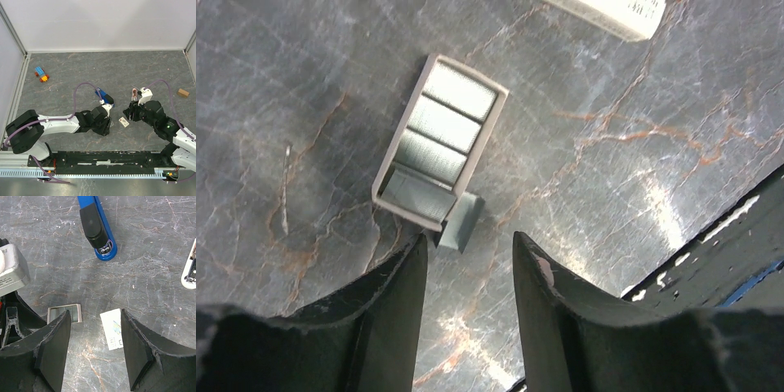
Distance between end-effector fingertips and the small grey tray near (441, 140), in m?
I'd put it at 0.044m.
